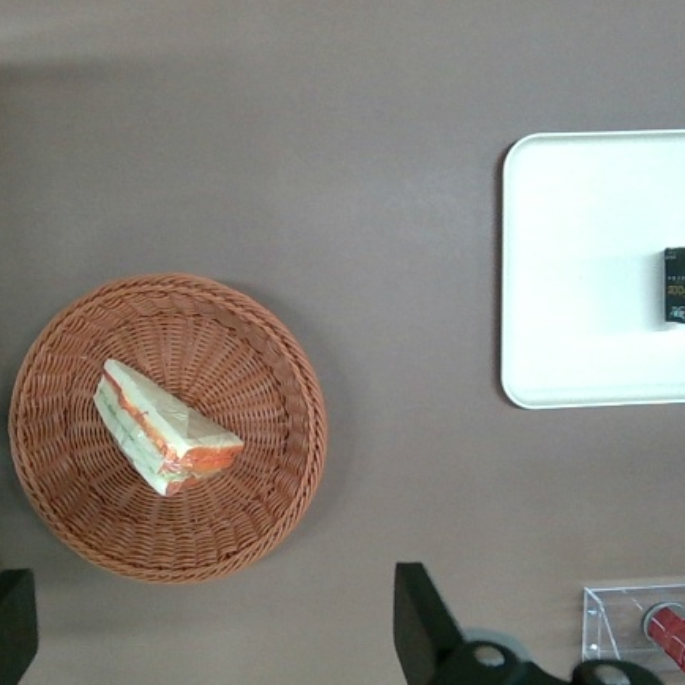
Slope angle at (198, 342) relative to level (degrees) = 7
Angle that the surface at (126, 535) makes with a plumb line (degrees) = 42
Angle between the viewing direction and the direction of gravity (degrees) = 7
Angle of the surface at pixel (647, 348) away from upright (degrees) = 89
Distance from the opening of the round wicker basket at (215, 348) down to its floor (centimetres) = 5.1
